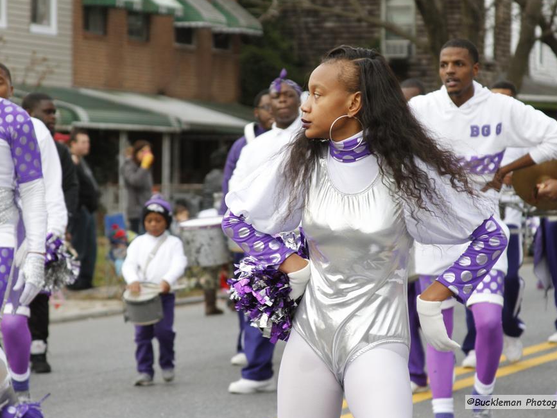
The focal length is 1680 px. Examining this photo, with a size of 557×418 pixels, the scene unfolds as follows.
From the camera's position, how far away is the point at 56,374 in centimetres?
1354

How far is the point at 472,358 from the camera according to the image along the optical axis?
13426mm

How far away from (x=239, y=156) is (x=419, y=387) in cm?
234

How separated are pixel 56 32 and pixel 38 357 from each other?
82.2 ft

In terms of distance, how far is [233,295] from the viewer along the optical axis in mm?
6606

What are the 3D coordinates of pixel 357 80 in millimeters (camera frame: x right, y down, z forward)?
(285, -465, 6103)

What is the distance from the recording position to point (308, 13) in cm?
4887

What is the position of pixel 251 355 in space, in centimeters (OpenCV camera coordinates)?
(-19, 104, 1197)

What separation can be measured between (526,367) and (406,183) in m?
7.70

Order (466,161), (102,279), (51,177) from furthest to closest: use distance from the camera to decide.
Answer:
1. (102,279)
2. (51,177)
3. (466,161)

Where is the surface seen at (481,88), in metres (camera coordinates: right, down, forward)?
(1.23, -0.73, 10.21)

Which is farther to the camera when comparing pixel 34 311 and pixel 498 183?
pixel 34 311

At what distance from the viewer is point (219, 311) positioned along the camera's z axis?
19.4 metres

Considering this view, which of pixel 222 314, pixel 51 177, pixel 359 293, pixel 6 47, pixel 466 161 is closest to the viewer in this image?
pixel 359 293

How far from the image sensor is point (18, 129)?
28.3ft

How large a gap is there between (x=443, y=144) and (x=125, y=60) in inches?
1400

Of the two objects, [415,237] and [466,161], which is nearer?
[415,237]

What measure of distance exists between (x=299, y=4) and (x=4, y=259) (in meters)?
21.5

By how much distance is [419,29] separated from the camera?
150 ft

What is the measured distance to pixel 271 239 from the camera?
247 inches

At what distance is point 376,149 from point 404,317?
2.02ft

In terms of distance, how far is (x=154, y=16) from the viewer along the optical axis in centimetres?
4317

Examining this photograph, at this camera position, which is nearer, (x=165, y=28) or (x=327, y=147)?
(x=327, y=147)
